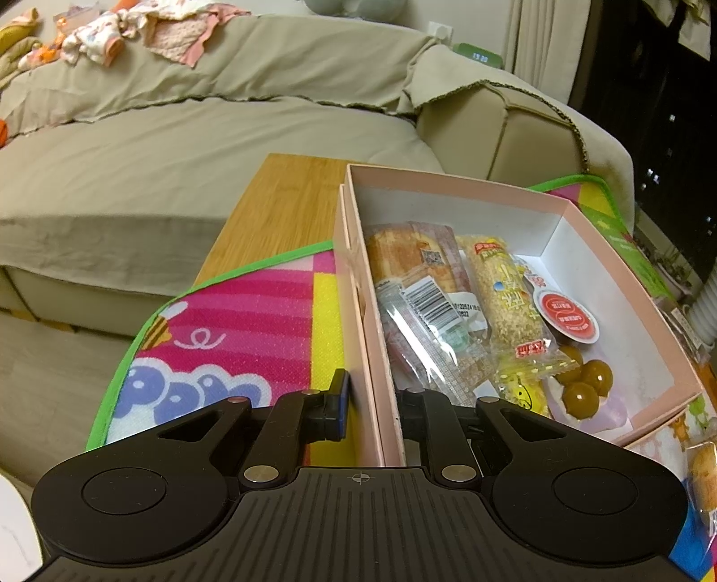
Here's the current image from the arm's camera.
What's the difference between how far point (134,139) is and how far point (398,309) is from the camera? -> 37.1 centimetres
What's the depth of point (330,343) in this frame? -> 18.4 centimetres
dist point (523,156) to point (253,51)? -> 79.4 centimetres
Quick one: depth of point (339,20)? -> 69.9 centimetres
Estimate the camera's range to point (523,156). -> 38.1 centimetres
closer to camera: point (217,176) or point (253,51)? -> point (217,176)
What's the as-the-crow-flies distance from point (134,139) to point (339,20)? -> 62.5 centimetres
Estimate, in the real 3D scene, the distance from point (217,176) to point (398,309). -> 42.9 centimetres
